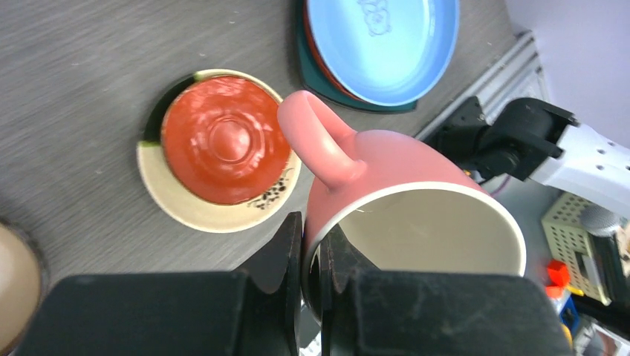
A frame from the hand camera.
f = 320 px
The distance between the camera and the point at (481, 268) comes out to 0.135 m.
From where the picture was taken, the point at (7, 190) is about 0.235 m away.
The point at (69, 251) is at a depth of 0.257 m.
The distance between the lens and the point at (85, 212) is 0.261 m.
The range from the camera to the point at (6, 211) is 0.236 m.
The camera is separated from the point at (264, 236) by 0.345 m.
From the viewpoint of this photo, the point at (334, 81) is 0.330 m away.
